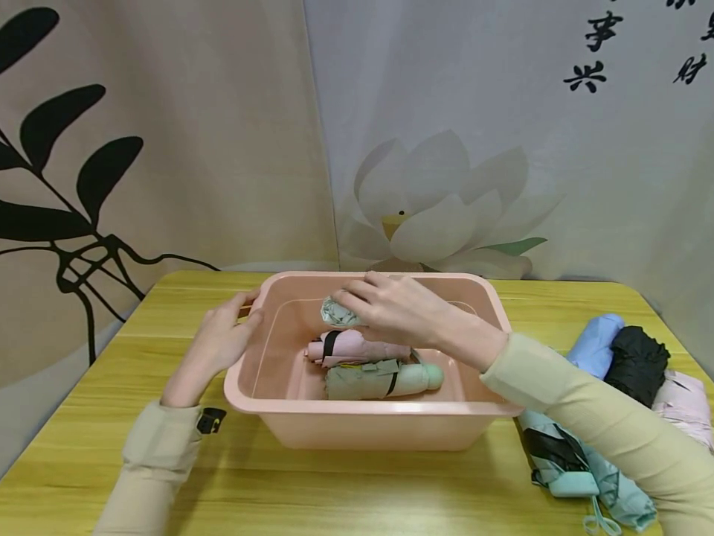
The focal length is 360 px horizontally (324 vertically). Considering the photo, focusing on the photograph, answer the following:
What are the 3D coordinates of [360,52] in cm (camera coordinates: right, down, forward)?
(0.4, -30.1, 45.1)

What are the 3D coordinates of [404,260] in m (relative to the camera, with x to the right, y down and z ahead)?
(0.096, -0.016, 0.719)

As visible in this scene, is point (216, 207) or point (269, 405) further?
point (216, 207)

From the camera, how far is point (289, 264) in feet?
2.472

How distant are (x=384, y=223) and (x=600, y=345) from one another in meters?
0.412

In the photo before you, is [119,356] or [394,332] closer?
[394,332]

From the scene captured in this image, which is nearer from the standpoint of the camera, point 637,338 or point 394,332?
point 394,332

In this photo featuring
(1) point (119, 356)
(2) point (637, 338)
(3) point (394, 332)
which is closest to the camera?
(3) point (394, 332)

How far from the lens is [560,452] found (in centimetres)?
42.7

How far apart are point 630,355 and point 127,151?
0.841 meters

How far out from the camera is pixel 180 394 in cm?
35.6

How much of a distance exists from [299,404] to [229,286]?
1.520 ft

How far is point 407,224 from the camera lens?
0.654 meters

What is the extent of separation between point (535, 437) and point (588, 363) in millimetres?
151

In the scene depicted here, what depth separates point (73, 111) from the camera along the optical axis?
0.516 meters

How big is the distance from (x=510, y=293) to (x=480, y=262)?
0.092 m

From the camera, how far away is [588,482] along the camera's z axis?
0.405 meters

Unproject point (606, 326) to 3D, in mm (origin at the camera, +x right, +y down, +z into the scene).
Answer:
(413, 107, 572)

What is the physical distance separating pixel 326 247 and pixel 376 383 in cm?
31.8

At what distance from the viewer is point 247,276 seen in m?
0.783

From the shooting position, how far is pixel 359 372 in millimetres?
503

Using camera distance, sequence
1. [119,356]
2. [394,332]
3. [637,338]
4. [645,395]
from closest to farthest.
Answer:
[394,332]
[645,395]
[637,338]
[119,356]

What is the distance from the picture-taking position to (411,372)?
50.6cm
